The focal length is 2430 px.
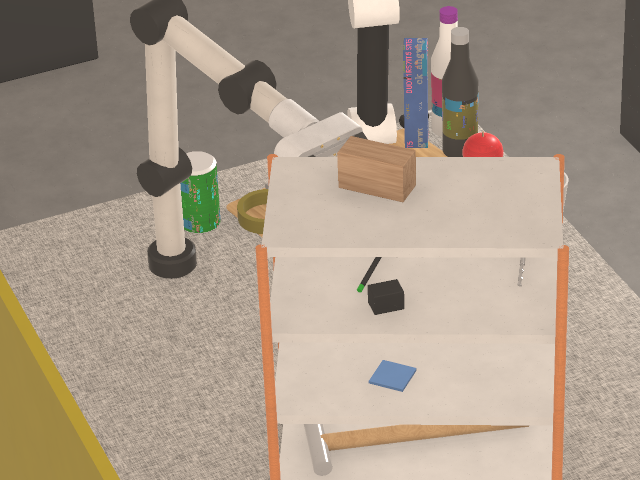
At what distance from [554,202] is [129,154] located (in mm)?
2292

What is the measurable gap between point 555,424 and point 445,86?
890 millimetres

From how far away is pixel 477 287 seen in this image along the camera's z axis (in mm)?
3283

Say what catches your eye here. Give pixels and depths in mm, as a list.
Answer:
- hammer (380,437): 3439 mm

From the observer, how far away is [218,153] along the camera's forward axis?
535.4 centimetres

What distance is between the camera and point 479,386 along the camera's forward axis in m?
3.333

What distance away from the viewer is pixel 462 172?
325.9 centimetres

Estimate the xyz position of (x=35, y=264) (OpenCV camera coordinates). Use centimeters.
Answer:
(-45.3, 3.9, 386.8)

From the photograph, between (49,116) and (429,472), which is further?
(49,116)

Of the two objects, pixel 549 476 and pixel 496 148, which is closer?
pixel 549 476

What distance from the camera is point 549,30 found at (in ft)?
18.807

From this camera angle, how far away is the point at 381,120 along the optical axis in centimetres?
382.5

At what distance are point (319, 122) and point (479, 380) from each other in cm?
45.0

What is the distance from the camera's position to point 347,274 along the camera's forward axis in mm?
3318

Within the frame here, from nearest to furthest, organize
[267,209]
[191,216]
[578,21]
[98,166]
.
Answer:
[267,209], [191,216], [98,166], [578,21]

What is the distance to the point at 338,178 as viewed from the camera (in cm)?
323.0

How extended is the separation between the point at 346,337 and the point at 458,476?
31.4 centimetres

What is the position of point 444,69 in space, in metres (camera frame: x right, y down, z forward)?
(0.208, -0.284, 4.047)
